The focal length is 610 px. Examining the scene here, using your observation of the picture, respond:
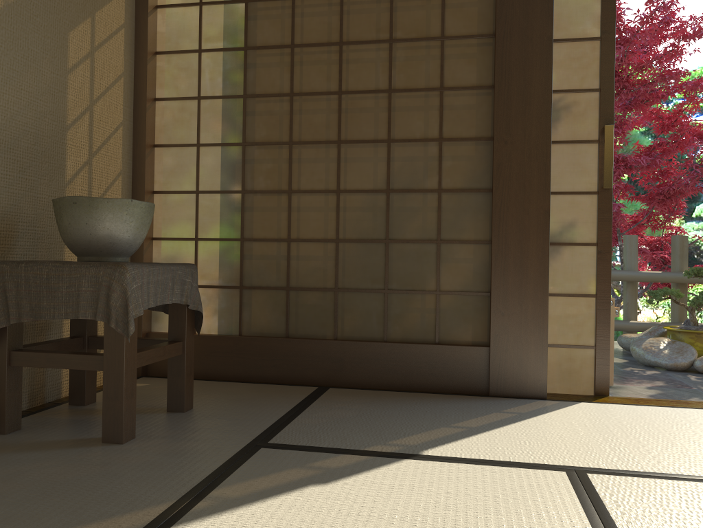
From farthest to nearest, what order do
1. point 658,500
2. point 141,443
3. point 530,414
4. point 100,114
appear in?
point 100,114
point 530,414
point 141,443
point 658,500

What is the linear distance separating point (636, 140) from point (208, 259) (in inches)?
297

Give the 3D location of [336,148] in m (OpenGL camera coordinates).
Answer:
(-0.08, 0.58, -3.09)

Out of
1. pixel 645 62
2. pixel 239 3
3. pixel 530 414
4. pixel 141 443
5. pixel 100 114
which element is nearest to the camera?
pixel 141 443

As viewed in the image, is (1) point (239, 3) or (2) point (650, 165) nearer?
(1) point (239, 3)

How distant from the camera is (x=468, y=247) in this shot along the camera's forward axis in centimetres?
297

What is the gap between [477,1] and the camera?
2967mm

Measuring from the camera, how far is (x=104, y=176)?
296cm

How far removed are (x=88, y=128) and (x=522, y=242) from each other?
2.09 m

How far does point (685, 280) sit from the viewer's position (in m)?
5.17

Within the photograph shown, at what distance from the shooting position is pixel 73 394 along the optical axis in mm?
2509

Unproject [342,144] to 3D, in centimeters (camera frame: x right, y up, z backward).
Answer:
(-5, 61, -309)

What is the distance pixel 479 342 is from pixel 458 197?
71 cm

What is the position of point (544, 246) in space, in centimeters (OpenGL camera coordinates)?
(89, 8, -281)

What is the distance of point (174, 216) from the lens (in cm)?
326

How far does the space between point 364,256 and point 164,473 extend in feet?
5.24

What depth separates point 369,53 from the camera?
3.07 meters

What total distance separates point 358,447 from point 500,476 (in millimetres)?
477

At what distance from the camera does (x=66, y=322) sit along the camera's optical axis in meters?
2.70

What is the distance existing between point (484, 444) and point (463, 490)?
0.45 m

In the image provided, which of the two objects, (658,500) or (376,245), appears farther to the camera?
(376,245)

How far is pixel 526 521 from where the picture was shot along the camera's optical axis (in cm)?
144

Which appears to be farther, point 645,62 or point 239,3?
point 645,62
